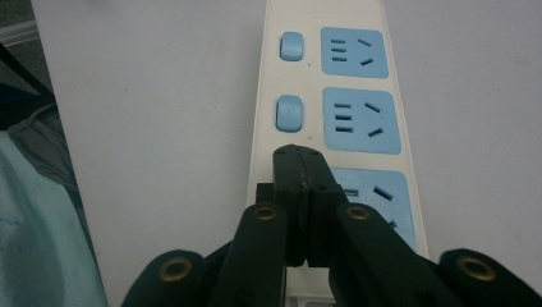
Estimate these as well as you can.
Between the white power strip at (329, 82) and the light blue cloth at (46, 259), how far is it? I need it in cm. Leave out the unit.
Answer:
21.0
